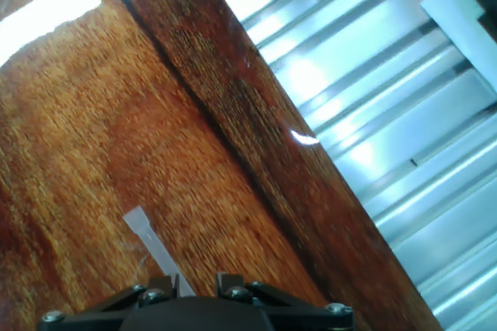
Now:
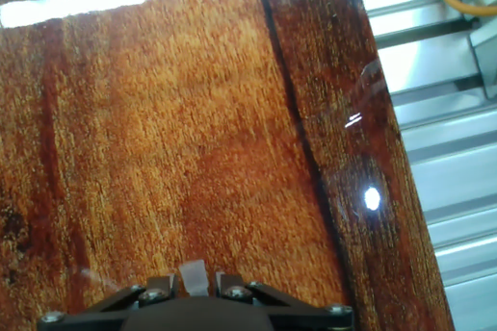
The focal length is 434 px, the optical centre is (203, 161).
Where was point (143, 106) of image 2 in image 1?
[46, 104]
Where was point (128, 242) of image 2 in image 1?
[75, 215]
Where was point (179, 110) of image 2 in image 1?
[77, 96]
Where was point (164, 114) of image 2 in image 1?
[66, 105]
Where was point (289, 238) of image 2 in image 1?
[199, 167]
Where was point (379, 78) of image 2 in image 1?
[226, 12]
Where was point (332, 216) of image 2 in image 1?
[226, 135]
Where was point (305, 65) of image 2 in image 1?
[165, 23]
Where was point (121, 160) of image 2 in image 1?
[45, 153]
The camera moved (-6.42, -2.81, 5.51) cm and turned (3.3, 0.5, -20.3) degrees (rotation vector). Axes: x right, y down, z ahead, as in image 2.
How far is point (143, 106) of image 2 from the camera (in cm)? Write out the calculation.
Match in image 1: (46, 104)
Lens distortion: small
With the camera's turn undone = (46, 104) rotated by (-3.3, -0.5, 20.3) degrees = (68, 77)
Disparity in x = 68 − 143 = -75 px
Pixels from centre = 68 − 203 = -135 px
Depth = (focal length × move right − pixels from centre × move ahead) ÷ disparity = (434 × (-6.42) − (-135) × 5.51) ÷ (-75) = (-2786.28 − (-743.85)) ÷ (-75) = -2042.43 ÷ (-75) = 27.2 cm
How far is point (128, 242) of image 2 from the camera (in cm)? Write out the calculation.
Match in image 1: (75, 215)
Lens distortion: small
With the camera's turn undone = (75, 215) rotated by (-3.3, -0.5, 20.3) degrees = (55, 191)
Disparity in x = 55 − 128 = -73 px
Pixels from centre = 55 − 203 = -148 px
Depth = (focal length × move right − pixels from centre × move ahead) ÷ disparity = (434 × (-6.42) − (-148) × 5.51) ÷ (-73) = (-2786.28 − (-815.48)) ÷ (-73) = -1970.8 ÷ (-73) = 27.0 cm
